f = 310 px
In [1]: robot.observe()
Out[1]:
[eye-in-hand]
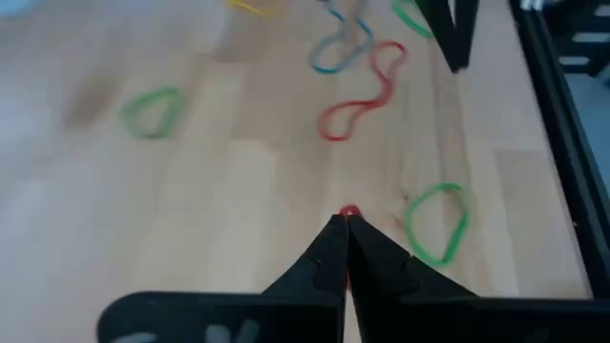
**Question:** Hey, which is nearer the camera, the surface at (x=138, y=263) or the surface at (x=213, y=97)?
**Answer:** the surface at (x=138, y=263)

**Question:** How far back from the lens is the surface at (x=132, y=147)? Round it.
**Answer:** 12 in

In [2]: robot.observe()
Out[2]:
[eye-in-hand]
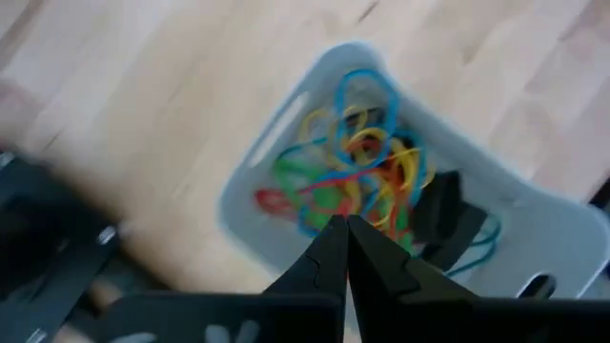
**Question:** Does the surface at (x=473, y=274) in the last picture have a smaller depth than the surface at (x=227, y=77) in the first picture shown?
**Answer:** yes

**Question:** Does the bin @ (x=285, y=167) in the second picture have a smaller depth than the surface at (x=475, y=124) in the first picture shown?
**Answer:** yes

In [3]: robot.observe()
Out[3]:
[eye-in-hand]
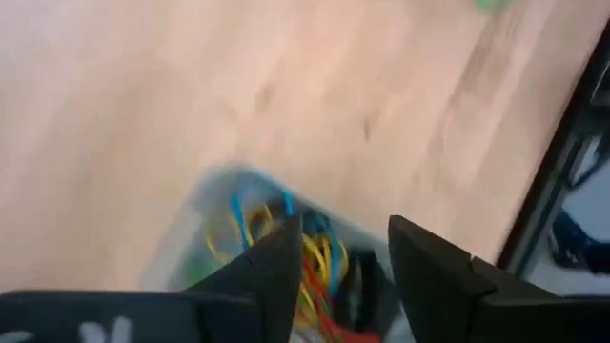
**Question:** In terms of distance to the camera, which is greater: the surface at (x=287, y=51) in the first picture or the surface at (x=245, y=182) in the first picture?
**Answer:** the surface at (x=287, y=51) in the first picture

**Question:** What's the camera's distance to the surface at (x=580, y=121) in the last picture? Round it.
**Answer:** 10 in

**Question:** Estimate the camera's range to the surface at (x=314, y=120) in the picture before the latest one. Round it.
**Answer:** 9 in

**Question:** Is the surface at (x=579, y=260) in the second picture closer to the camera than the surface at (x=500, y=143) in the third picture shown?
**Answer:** yes

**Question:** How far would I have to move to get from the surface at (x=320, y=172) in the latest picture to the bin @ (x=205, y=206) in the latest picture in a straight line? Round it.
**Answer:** 4 in

